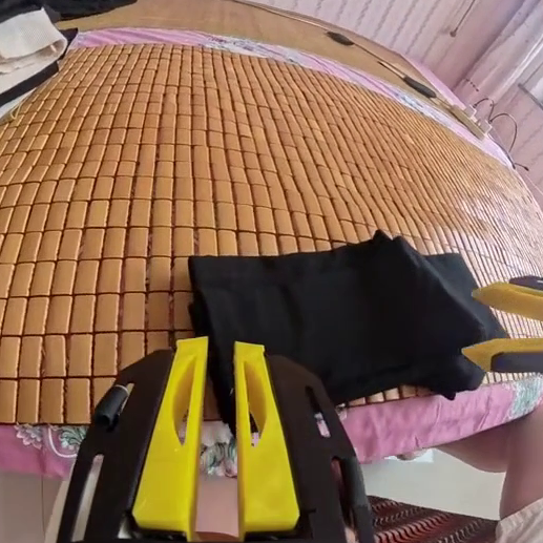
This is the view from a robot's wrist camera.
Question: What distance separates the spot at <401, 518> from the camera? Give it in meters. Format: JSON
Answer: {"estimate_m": 0.462}

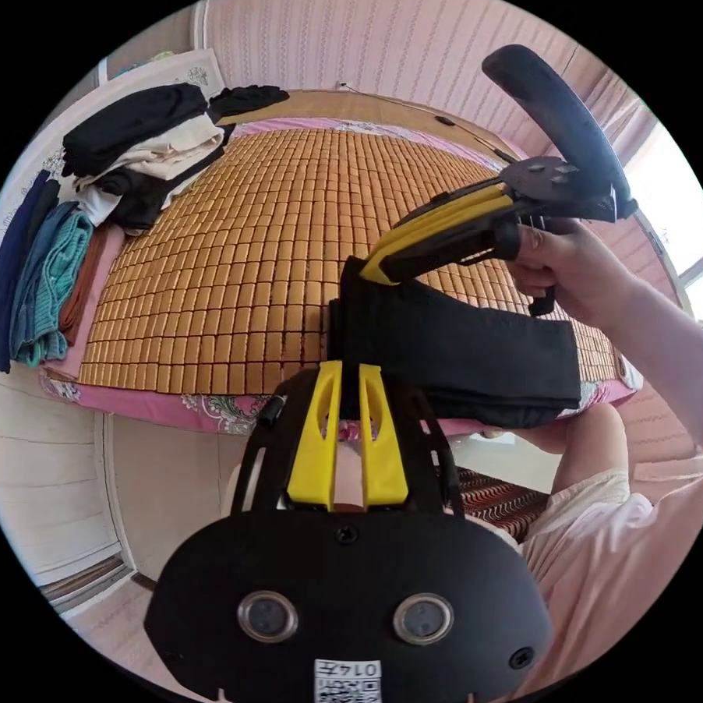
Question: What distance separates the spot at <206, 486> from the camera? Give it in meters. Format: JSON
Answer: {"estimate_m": 0.648}

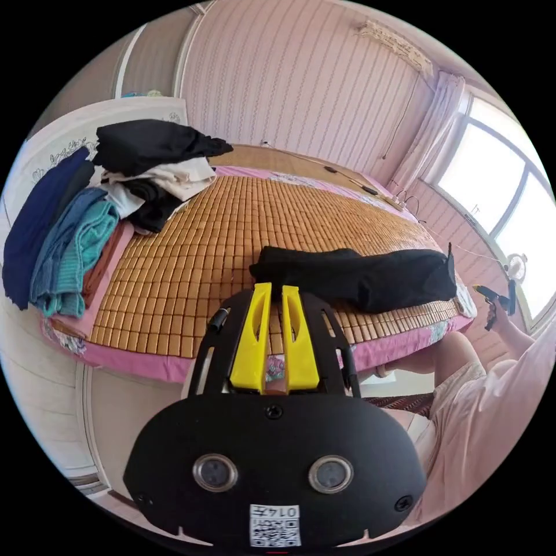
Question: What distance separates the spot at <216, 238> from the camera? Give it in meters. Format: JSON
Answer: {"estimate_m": 0.450}

